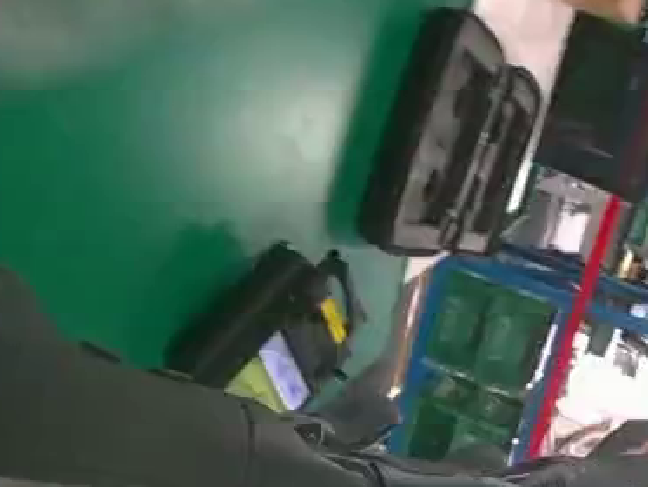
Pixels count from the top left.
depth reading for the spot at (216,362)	56cm.
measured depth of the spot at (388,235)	76cm.
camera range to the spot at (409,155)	75cm.
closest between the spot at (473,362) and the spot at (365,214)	The spot at (365,214).
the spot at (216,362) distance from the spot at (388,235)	26cm.
